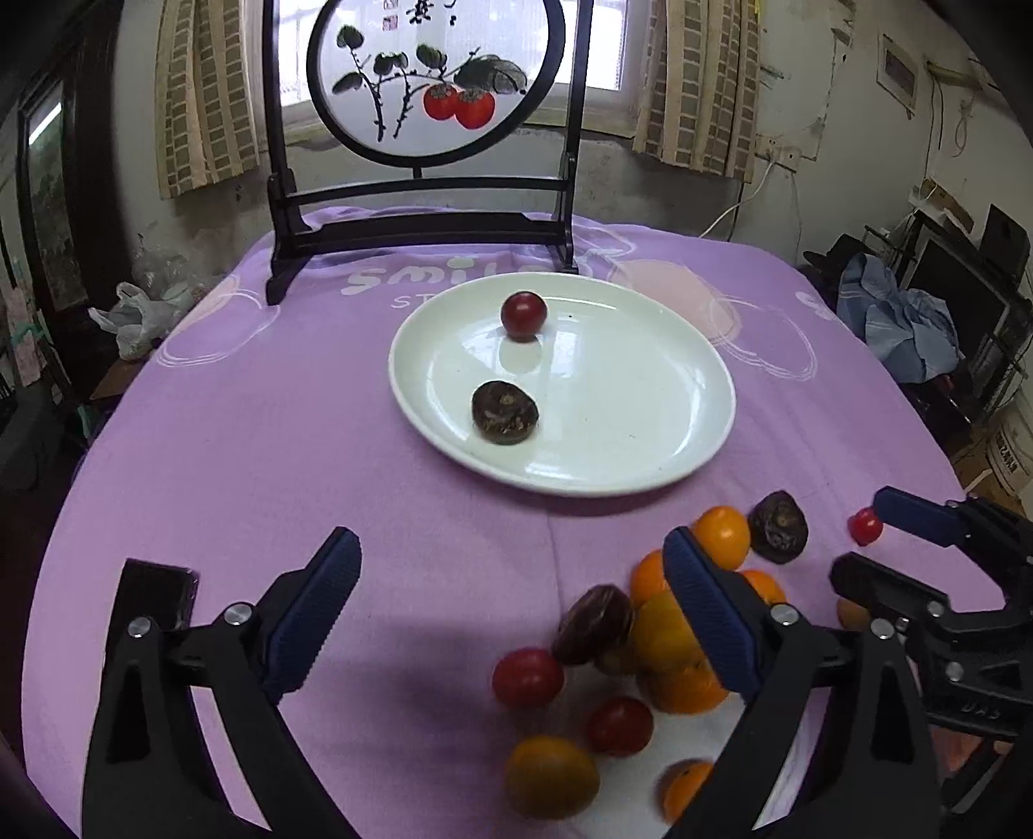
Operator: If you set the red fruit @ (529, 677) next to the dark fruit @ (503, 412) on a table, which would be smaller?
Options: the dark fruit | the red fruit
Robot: the red fruit
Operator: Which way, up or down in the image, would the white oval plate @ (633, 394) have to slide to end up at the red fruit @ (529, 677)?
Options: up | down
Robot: down
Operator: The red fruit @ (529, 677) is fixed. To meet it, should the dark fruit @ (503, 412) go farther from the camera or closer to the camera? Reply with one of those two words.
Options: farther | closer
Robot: closer
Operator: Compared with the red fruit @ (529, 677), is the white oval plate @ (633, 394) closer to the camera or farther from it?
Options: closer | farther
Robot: farther
